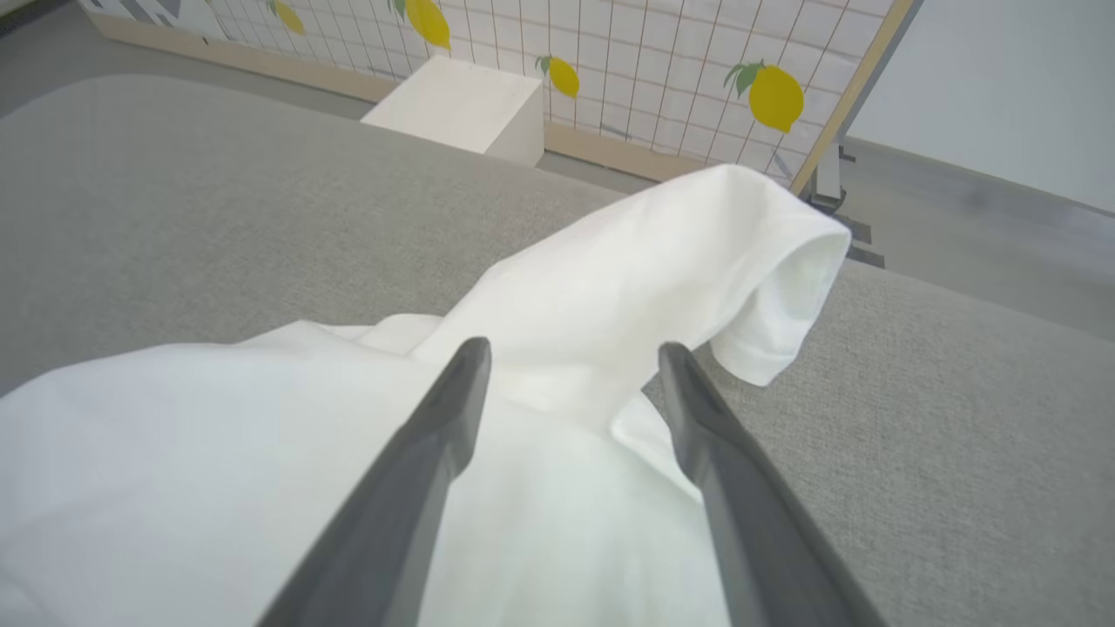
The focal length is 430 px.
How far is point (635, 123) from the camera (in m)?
0.728
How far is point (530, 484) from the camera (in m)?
0.163
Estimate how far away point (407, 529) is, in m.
0.065
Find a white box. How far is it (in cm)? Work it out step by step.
Pixel: (462, 105)
Edges: (397, 87), (544, 124)
Span in the image = sqrt((544 - 397)^2 + (124 - 87)^2) = 152 px
Real span: about 25.4 cm
Depth = focal length * real span / span in the image = 430 * 25.4 / 152 = 71.9 cm
